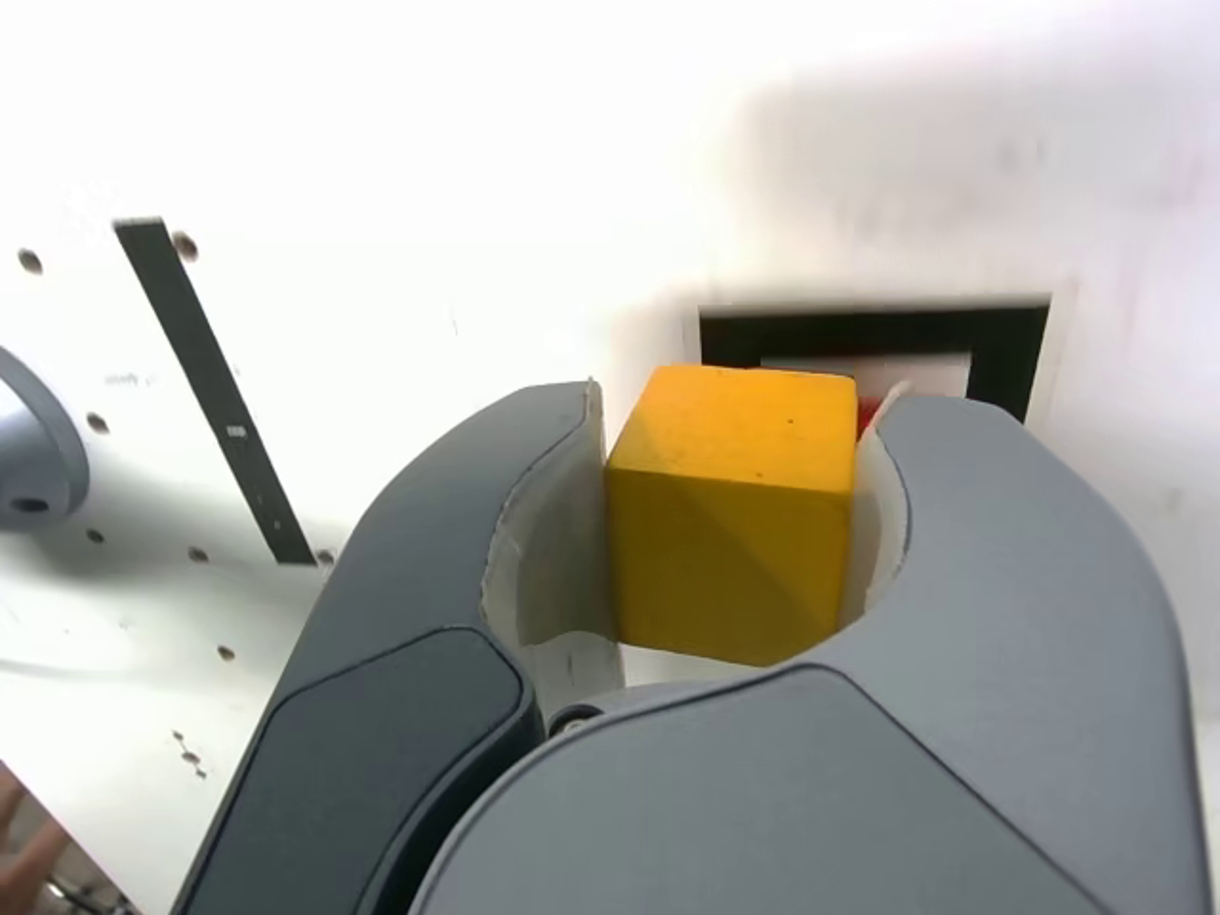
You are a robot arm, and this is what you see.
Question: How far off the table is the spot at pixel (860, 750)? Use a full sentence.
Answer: The spot at pixel (860, 750) is 17.6 centimetres above the table.

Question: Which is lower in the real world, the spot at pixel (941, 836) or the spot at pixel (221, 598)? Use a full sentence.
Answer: Of the spot at pixel (941, 836) and the spot at pixel (221, 598), the spot at pixel (221, 598) is lower.

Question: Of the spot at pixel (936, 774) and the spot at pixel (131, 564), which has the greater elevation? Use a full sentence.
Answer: Of the spot at pixel (936, 774) and the spot at pixel (131, 564), the spot at pixel (936, 774) is higher.

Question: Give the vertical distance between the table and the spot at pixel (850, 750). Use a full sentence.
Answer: Measured up from the table, the spot at pixel (850, 750) is at 17.6 centimetres.

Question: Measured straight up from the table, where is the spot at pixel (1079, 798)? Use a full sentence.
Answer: Measured up from the table, the spot at pixel (1079, 798) is at 17.8 centimetres.

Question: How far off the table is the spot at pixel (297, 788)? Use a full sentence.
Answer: Measured up from the table, the spot at pixel (297, 788) is at 18.2 centimetres.

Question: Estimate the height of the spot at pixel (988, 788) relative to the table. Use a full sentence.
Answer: The spot at pixel (988, 788) is 17.8 centimetres above the table.

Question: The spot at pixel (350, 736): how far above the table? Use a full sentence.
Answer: Measured up from the table, the spot at pixel (350, 736) is at 17.7 centimetres.

